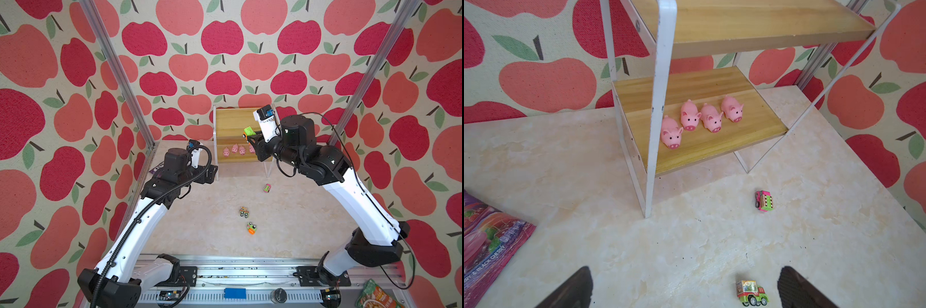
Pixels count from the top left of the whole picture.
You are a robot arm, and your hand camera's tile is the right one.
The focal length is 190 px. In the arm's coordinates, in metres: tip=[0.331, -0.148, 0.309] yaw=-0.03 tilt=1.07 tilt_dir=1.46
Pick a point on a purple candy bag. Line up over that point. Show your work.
Purple candy bag: at (466, 250)
Spot straight below the gripper: (659, 296)
Error right in the picture ~ -0.302 m
Error up in the picture ~ 0.055 m
Picture right, in the arm's axes = (cos(yaw), sin(yaw)) = (cos(-0.03), sin(-0.03)) = (1.000, -0.030)
Picture up, in the arm's axes = (-sin(yaw), cos(yaw)) = (0.030, 1.000)
Move = error right * picture right + error up * picture up = -0.302 * (1.000, -0.030) + 0.055 * (0.030, 1.000) = (-0.300, 0.064) m
Target = tip + move = (0.331, -0.148) + (-0.300, 0.064) = (0.031, -0.084) m
Distance to move = sqrt((-0.300)**2 + 0.064**2) = 0.307 m
Lined up to begin with (within 0.02 m)? 0.307 >= 0.02, so no
